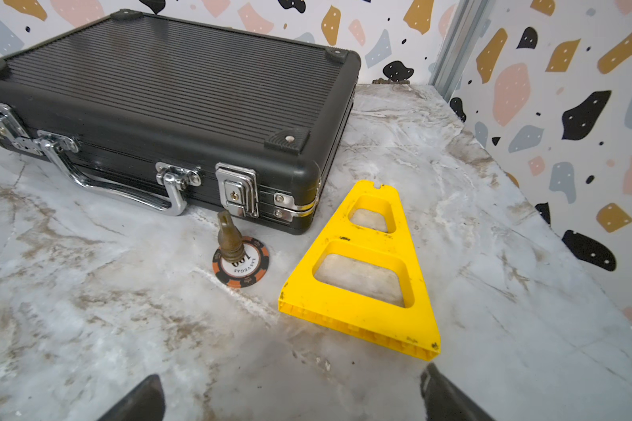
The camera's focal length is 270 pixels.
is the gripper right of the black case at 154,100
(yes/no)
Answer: Yes.
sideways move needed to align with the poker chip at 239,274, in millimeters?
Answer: left 40
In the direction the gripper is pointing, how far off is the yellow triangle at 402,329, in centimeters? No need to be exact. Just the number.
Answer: 5
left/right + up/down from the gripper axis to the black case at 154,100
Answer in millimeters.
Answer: left 108, up 83
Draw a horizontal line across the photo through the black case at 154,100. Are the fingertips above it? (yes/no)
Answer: No.
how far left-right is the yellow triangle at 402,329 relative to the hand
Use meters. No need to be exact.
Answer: right 0.06
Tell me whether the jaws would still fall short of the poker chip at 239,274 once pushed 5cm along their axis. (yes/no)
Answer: Yes.
